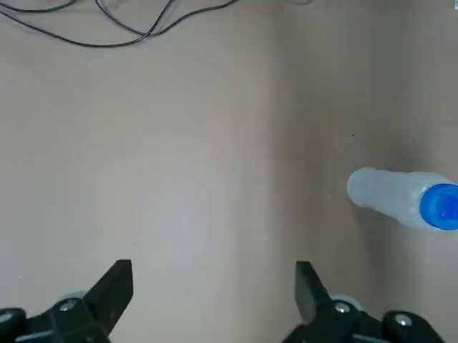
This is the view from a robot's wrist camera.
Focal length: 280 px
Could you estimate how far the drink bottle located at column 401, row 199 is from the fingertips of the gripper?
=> ~377mm
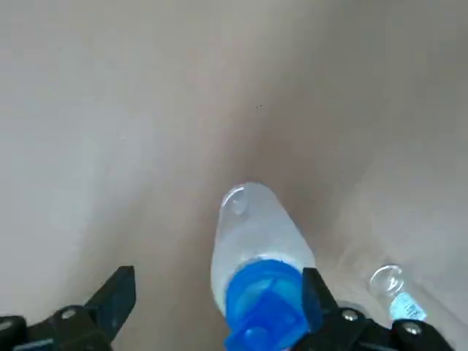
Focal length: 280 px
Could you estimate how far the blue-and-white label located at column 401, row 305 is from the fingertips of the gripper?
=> ~331mm
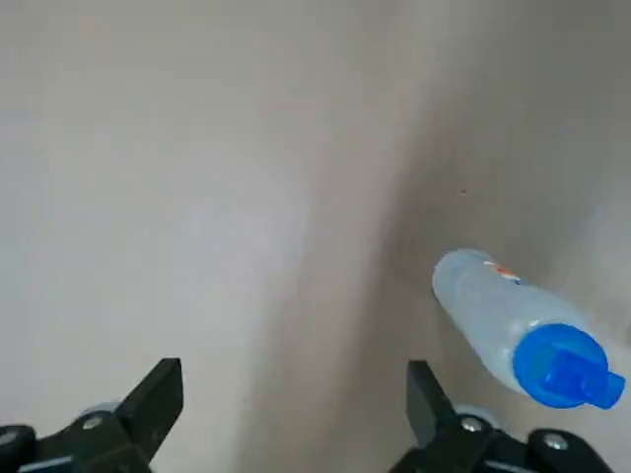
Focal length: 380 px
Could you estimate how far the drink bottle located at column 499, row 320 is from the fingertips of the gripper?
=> ~237mm
